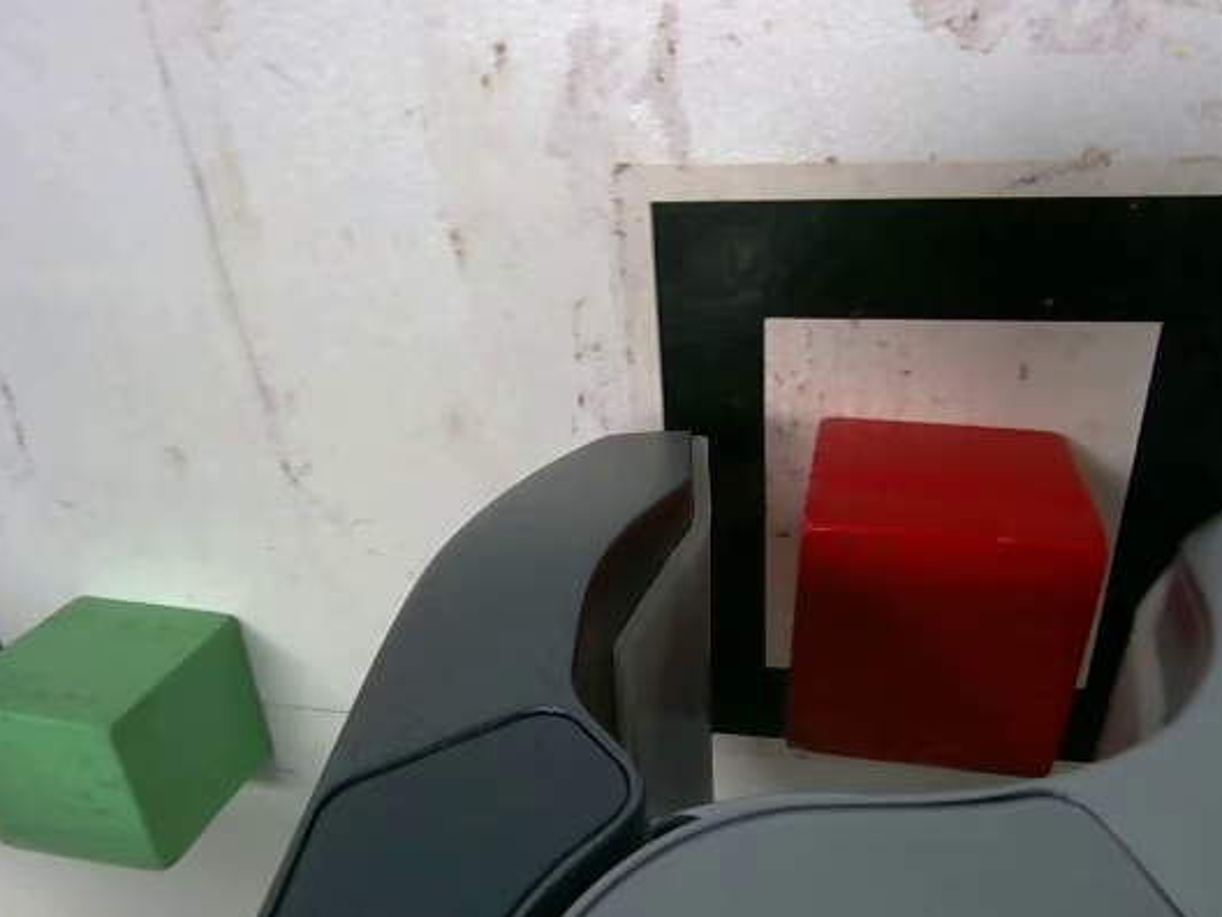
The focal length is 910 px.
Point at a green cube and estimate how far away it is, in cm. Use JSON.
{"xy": [100, 723], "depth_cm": 16.8}
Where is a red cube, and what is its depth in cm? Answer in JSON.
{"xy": [943, 591], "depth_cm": 12.0}
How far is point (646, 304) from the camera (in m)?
0.148
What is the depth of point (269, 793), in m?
0.228
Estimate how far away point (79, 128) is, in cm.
15.1
